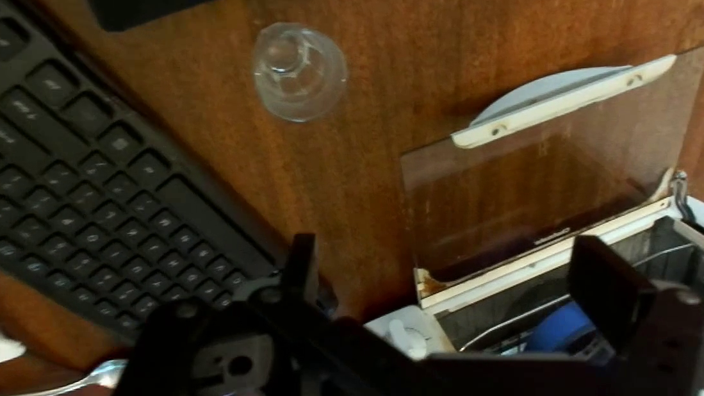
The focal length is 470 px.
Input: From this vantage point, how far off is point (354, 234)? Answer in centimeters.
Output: 40.5 cm
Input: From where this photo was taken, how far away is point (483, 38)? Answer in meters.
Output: 0.349 m
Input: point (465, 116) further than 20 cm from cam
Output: Yes
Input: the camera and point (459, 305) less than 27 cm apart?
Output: No
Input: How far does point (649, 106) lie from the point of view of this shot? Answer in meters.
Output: 0.432 m
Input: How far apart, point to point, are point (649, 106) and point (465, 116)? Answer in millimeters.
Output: 190 mm
